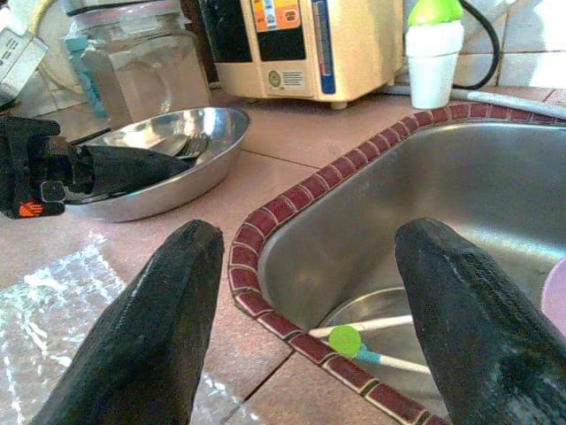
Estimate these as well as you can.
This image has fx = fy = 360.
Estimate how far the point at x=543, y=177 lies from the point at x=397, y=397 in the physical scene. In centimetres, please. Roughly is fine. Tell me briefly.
That's roughly 31cm.
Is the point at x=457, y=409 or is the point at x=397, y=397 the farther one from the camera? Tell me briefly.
the point at x=397, y=397
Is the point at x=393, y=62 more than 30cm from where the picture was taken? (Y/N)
Y.
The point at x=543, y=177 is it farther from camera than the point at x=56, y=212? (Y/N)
Y.
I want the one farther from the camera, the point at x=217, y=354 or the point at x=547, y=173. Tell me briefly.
The point at x=547, y=173 is more distant.
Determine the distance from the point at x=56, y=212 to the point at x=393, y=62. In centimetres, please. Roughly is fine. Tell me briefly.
Around 40cm.
